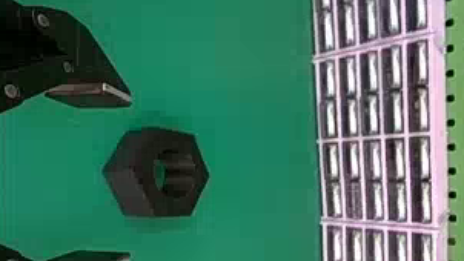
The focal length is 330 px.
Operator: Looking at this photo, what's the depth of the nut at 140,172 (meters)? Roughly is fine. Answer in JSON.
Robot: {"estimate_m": 0.30}
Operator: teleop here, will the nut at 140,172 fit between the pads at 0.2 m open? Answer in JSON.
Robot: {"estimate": true}
